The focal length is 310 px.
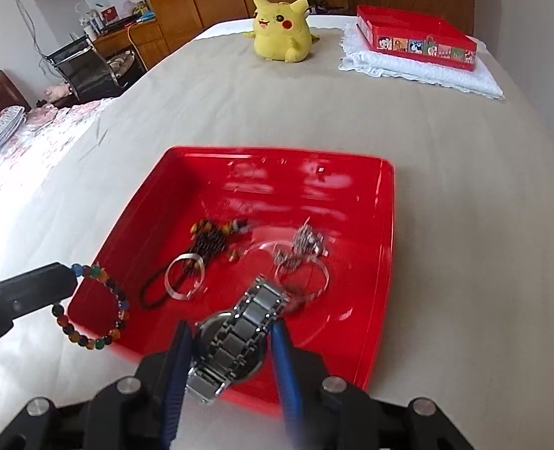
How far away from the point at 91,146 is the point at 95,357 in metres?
0.450

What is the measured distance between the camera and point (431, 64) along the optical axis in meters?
0.503

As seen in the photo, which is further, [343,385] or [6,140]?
[6,140]

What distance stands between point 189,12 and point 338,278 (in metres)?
2.325

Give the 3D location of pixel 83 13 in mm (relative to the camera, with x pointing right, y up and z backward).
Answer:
(-1853, 2299, -2116)

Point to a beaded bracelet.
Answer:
(101, 306)

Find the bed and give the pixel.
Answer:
[455, 207]

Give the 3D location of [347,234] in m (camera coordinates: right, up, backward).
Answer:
(0.072, -0.009, -0.309)

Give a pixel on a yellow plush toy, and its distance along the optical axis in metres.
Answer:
(280, 28), 0.529 metres

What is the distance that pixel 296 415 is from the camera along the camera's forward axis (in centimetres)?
6.6

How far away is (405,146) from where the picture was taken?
388 millimetres

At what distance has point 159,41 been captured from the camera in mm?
2026

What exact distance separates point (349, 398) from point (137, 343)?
258 mm

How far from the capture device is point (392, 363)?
0.733ft

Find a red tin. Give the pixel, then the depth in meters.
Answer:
(417, 40), 0.499 meters

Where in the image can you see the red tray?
[380,247]

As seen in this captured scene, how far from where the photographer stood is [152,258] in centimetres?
32.2

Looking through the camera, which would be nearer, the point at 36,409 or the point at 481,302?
the point at 36,409

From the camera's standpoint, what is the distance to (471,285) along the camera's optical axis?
255 millimetres

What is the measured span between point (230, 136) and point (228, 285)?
0.824 ft

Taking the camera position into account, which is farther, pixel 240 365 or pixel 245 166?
pixel 245 166

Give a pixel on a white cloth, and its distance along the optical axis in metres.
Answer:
(420, 65), 0.496 metres

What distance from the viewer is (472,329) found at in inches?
8.99
